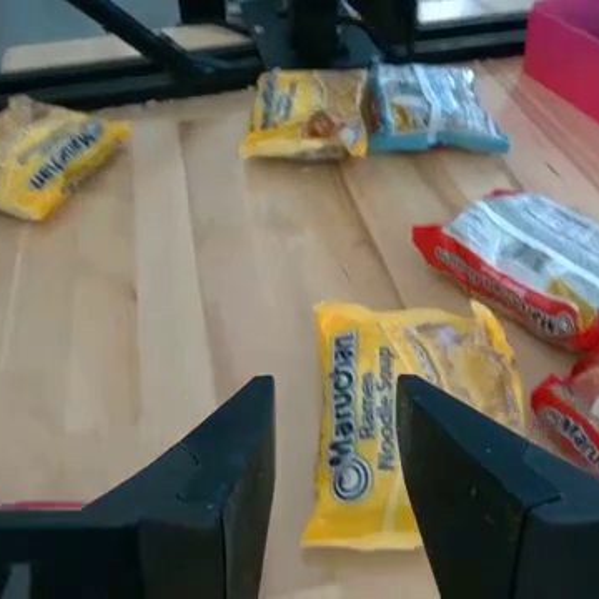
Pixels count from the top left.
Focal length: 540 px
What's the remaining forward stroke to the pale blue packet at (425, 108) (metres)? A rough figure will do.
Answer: 0.42
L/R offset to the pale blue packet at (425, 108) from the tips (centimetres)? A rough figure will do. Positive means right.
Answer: 11
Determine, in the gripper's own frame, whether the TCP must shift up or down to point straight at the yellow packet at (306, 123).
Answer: up
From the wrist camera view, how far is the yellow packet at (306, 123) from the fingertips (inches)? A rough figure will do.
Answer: 16
